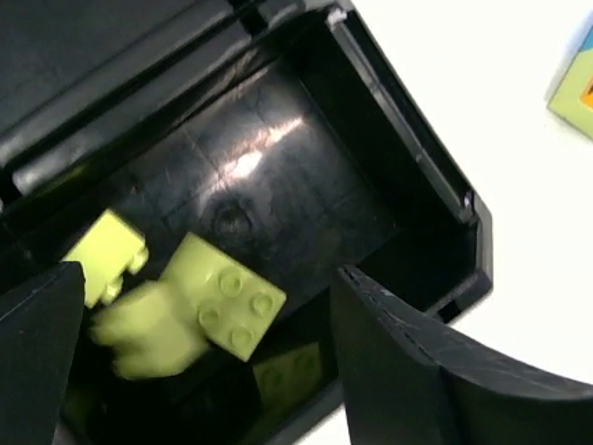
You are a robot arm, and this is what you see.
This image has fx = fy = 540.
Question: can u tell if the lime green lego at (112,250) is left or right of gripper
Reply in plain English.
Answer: Relative to my fingers, the lime green lego at (112,250) is on my left.

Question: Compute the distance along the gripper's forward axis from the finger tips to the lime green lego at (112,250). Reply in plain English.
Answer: The lime green lego at (112,250) lies ahead of the gripper tips, along the gripper axis, by 35 millimetres.

